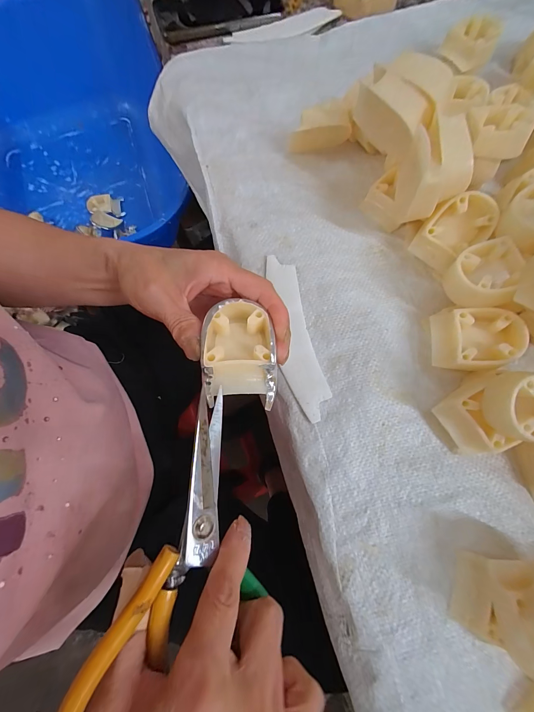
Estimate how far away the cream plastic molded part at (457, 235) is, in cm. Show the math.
Edge pixels: (417, 258), (493, 198)
Actual size ≈ 8.7 cm
Apparent size = √((493 − 417)² + (258 − 198)²) = 97 px
Focal length ≈ 290 px
Depth = focal length × actual size ÷ apparent size = 290 × 8.7 ÷ 97 = 26.0 cm
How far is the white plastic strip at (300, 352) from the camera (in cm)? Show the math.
Edge pixels: (270, 256), (318, 422)
Actual size ≈ 15.6 cm
Apparent size = √((318 − 270)² + (422 − 256)²) = 173 px
Depth = focal length × actual size ÷ apparent size = 290 × 15.6 ÷ 173 = 26.2 cm
